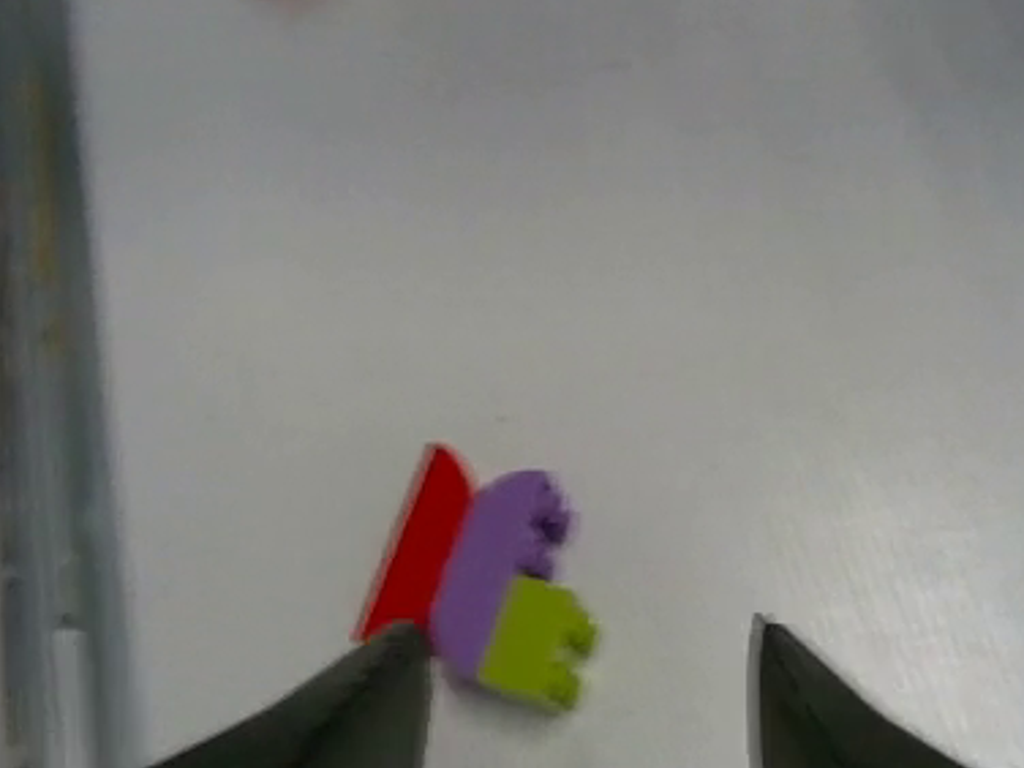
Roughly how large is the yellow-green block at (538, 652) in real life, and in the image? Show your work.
Physical size ≈ 3.2 cm
Opposite edges: (523, 699), (560, 588)
Apparent size = √((560 - 523)² + (699 - 588)²) = 117 px
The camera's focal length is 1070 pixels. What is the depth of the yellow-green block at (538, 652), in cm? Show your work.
Depth = focal length · physical size / apparent size = 1070 · 3.2 / 117 = 29.3 cm
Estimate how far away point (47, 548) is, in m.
0.358
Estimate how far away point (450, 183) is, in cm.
38.4
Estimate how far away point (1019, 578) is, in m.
0.319
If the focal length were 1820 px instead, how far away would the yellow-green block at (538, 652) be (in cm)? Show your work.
Depth = focal length · physical size / apparent size = 1820 · 3.2 / 117 = 49.8 cm
